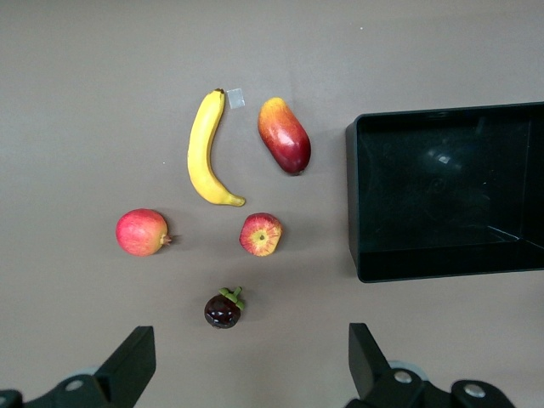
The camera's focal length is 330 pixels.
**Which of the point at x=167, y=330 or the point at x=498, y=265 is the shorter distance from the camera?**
The point at x=498, y=265.

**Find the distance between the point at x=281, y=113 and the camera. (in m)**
Approximately 0.499 m.

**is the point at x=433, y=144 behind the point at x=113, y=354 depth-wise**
Yep.

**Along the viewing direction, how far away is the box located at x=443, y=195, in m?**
Approximately 0.562 m.

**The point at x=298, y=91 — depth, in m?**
Approximately 0.536 m.

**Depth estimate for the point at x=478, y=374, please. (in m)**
Approximately 0.613 m.

